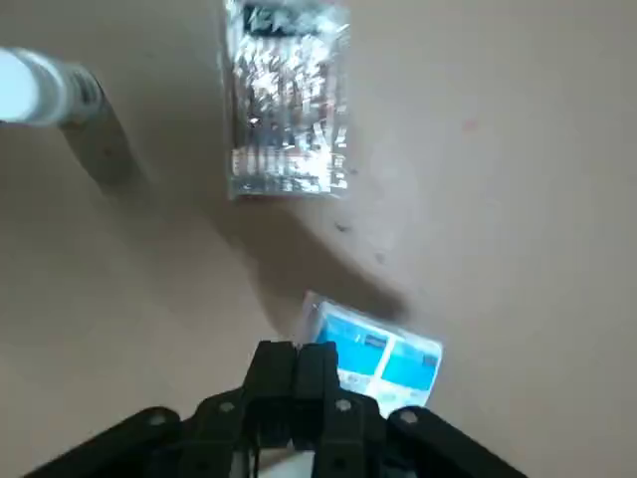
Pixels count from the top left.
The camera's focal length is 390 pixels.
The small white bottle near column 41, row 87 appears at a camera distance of 17cm.
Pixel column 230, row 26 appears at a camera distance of 21cm.
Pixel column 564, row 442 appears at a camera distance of 32cm.
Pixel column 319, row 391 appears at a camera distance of 11cm.
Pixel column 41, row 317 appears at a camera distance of 26cm.
